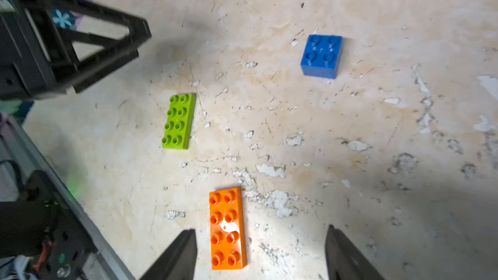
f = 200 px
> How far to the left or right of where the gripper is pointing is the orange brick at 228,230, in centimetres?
left 2.4 centimetres
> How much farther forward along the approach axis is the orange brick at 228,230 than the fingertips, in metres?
about 0.066 metres
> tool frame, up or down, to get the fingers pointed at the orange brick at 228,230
down
